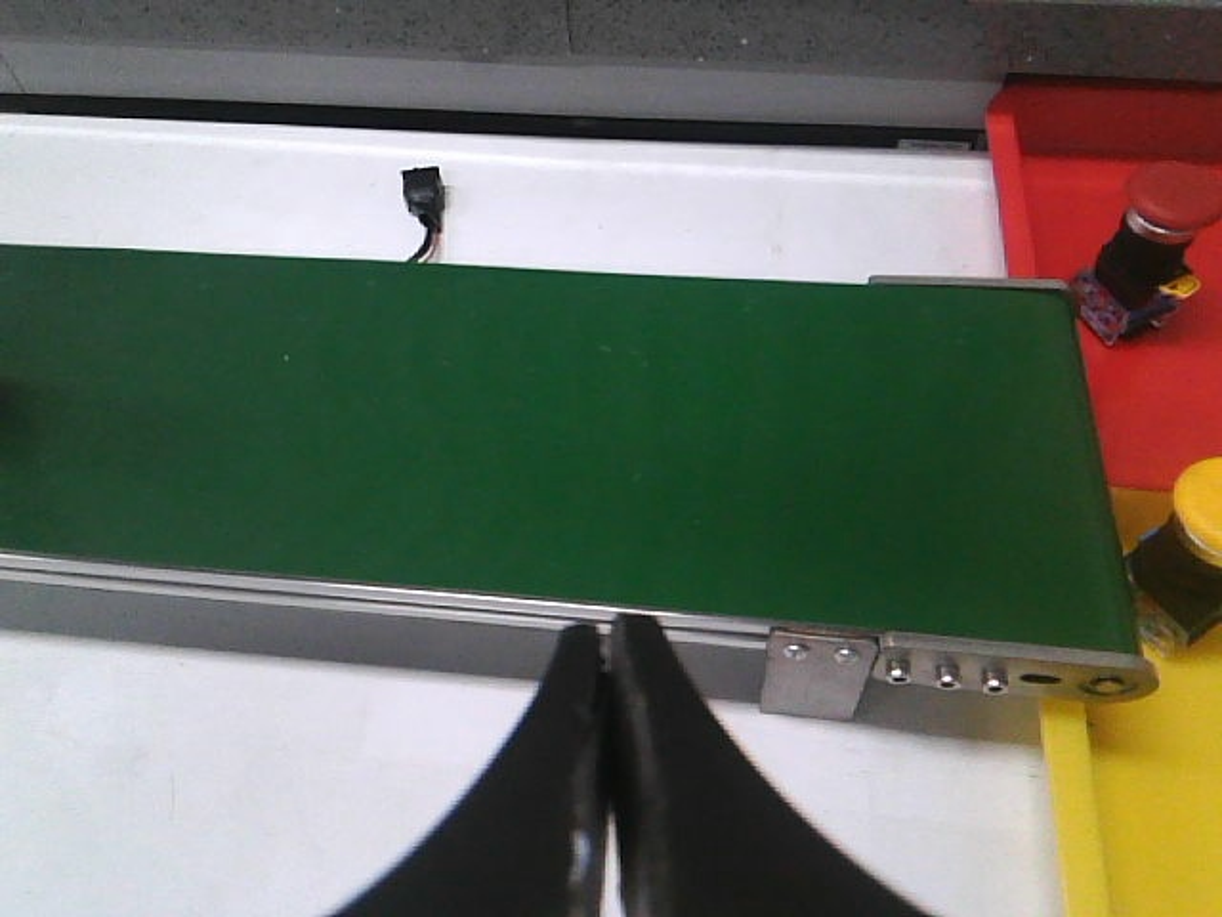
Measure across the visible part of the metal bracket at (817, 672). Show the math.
Physical size ≈ 3.3 cm
Edges: (766, 666), (868, 679)
Size in pixels = √((868 - 766)² + (679 - 666)²) = 103 px
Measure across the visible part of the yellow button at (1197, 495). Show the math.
Physical size ≈ 3.0 cm
Edges: (1197, 463), (1197, 553)
Size in pixels = 553 - 463 = 90 px
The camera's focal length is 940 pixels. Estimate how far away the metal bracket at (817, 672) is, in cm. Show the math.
Depth = focal length · physical size / size in pixels = 940 · 3.3 / 103 = 30.1 cm
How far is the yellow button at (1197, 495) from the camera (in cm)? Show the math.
Depth = focal length · physical size / size in pixels = 940 · 3.0 / 90 = 31.3 cm
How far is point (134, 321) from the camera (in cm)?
38.9
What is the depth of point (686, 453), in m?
0.33
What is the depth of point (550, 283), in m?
0.38
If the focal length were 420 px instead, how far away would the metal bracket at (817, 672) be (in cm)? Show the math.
Depth = focal length · physical size / size in pixels = 420 · 3.3 / 103 = 13.5 cm
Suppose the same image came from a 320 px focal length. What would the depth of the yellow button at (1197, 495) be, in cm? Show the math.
Depth = focal length · physical size / size in pixels = 320 · 3.0 / 90 = 10.7 cm
